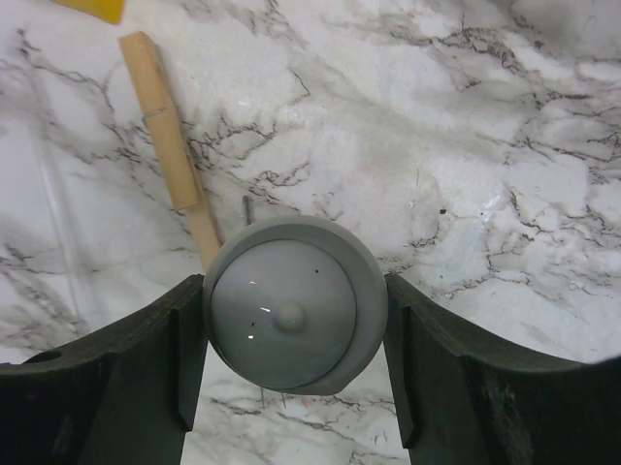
Question: how far away is the wooden stick near (143, 62) from the camera in this shot
[A] 12.9 inches
[B] 7.2 inches
[C] 4.1 inches
Answer: [B] 7.2 inches

Question: Not the length, the width: how wide is the small round lid near (283, 300)?
[A] 1.8 inches
[B] 4.6 inches
[C] 2.9 inches
[D] 1.1 inches
Answer: [A] 1.8 inches

Question: From the camera, how far is the small round lid near (283, 300)?
[A] 2.3 inches
[B] 4.6 inches
Answer: [B] 4.6 inches

